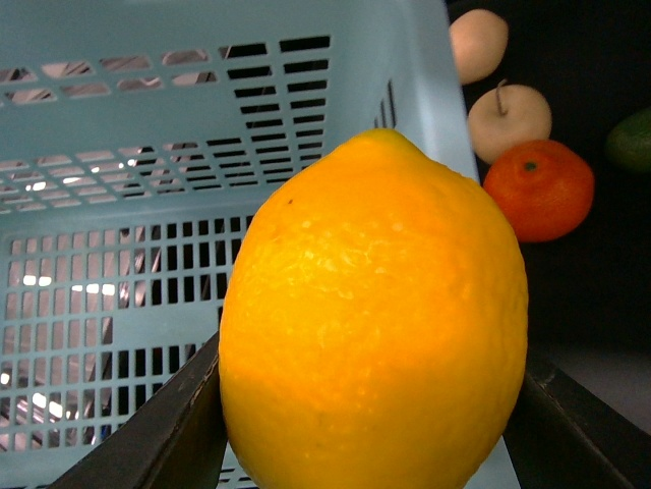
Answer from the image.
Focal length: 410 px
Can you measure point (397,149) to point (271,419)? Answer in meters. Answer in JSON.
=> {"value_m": 0.056}
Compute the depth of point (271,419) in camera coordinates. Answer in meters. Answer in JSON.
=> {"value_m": 0.068}
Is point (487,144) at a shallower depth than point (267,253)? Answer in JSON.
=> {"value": false}
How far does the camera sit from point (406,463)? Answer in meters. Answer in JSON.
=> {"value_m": 0.064}
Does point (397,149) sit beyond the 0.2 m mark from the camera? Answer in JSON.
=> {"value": false}
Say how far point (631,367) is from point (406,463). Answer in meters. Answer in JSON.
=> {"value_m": 0.381}
